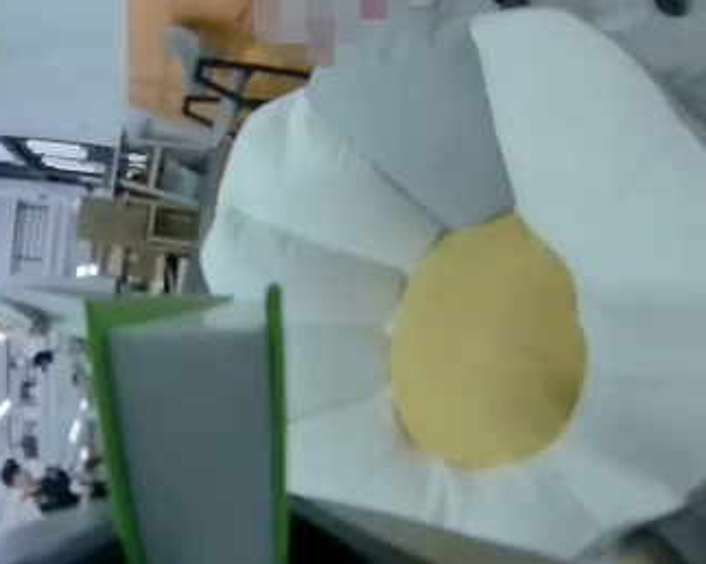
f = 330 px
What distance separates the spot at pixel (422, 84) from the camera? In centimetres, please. Depth: 38.0 centimetres.
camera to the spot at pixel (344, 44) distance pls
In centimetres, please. 38.2 centimetres from the camera.
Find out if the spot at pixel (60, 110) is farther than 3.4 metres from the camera no
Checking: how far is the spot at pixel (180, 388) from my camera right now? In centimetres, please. That's 5.4 centimetres.
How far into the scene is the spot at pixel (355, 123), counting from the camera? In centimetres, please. I'd estimate 43.6 centimetres.
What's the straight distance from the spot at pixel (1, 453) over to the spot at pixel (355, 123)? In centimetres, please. I get 721.8 centimetres.
